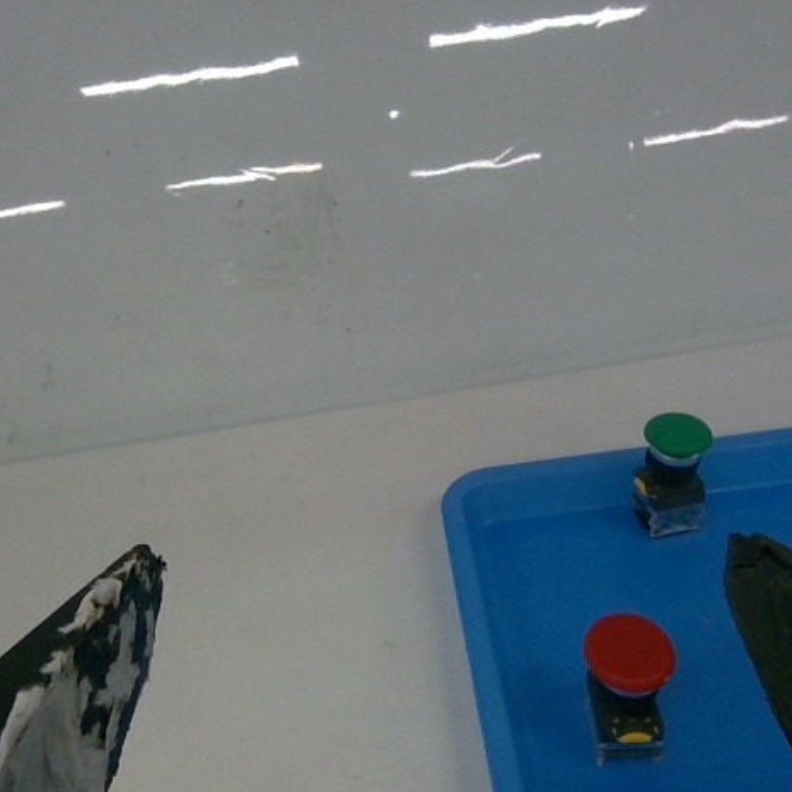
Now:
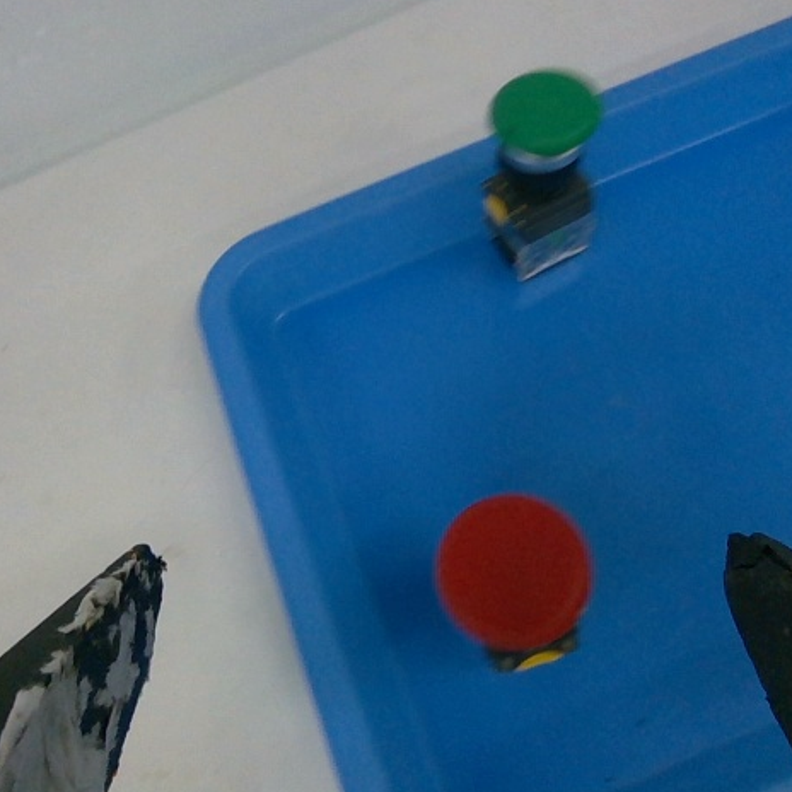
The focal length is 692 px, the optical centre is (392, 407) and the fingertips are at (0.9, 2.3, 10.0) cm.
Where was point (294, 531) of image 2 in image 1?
[487, 642]
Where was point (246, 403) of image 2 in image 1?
[466, 559]
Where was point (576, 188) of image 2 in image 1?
[694, 483]
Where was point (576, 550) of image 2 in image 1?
[667, 646]
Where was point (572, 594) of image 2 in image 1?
[661, 666]
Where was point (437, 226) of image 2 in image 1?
[600, 493]
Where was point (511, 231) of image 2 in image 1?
[647, 501]
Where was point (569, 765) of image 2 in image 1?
out of view
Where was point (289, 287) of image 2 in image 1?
[498, 506]
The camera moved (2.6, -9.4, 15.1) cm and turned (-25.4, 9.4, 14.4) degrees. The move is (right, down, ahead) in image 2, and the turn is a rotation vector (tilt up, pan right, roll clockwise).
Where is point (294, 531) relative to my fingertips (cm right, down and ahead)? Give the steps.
Match in image 1: (487, 642)
Lens distortion: small
With the camera's turn undone = (487, 642) rotated by (25.4, -9.4, -14.4) degrees = (385, 313)
Shift in y = 313 - 531 = -218 px
Pixels from centre = 313 - 407 = -94 px
Depth = (focal length * move down - pixels from centre * move ahead) / shift = (692 * (-9.4) - (-94) * 15.1) / (-218) = (-6504.8 - (-1419.4)) / (-218) = -5085.4 / (-218) = 23.3 cm
Right of the camera = (x - centre x) * depth / focal length = (294 - 392) * 23.3 / 692 = -3.3 cm
Down from the camera = (y - centre y) * depth / focal length = (531 - 407) * 23.3 / 692 = 4.2 cm
From the fingertips = (right, down, depth) - fingertips = (-3.3, 4.2, 23.3) - (0.9, 2.3, 10.0) = (-4.2, 1.9, 13.3) cm
If I closed now, would that point be between the fingertips? no
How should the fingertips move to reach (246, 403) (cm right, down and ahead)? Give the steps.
Match in image 1: (466, 559)
Lens distortion: small
With the camera's turn undone = (466, 559) rotated by (25.4, -9.4, -14.4) degrees = (348, 241)
Shift in y = 241 - 403 = -162 px
Pixels from centre = 241 - 407 = -166 px
Depth = (focal length * move down - pixels from centre * move ahead) / shift = (692 * (-9.4) - (-166) * 15.1) / (-162) = (-6504.8 - (-2506.6)) / (-162) = -3998.2 / (-162) = 24.7 cm
Right of the camera = (x - centre x) * depth / focal length = (246 - 392) * 24.7 / 692 = -5.2 cm
Down from the camera = (y - centre y) * depth / focal length = (403 - 407) * 24.7 / 692 = -0.1 cm
From the fingertips = (right, down, depth) - fingertips = (-5.2, -0.1, 24.7) - (0.9, 2.3, 10.0) = (-6.1, -2.4, 14.7) cm
If I closed now, would that point be between the fingertips? no
